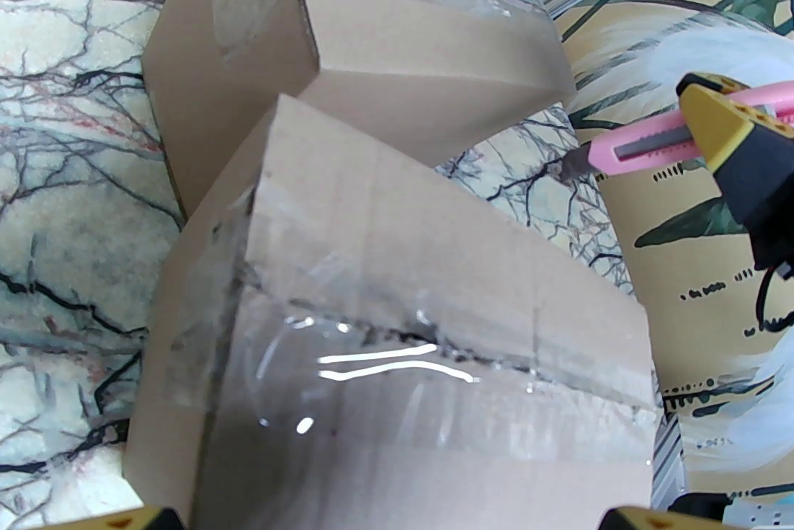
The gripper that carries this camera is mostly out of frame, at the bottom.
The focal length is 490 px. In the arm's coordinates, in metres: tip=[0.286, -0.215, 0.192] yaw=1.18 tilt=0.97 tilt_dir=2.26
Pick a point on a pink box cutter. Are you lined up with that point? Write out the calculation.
Pink box cutter: at (643, 144)
Where the gripper would land if it went straight down: (322, 517)
Gap right in the picture ≈ 0.153 m
Gap up in the picture ≈ 0.161 m
Picture right, in the arm's axes = (cos(yaw), sin(yaw)) = (cos(1.18), sin(1.18)) = (0.381, 0.925)
Picture up, in the arm's axes = (-sin(yaw), cos(yaw)) = (-0.925, 0.381)
Move = gap right * picture right + gap up * picture up = 0.153 * (0.381, 0.925) + 0.161 * (-0.925, 0.381) = (-0.091, 0.203) m
Target = tip + move = (0.286, -0.215) + (-0.091, 0.203) = (0.195, -0.012) m
Distance to move = sqrt((-0.091)^2 + 0.203^2) = 0.222 m
Lined up (within 0.02 m)? 0.222 >= 0.02, so no
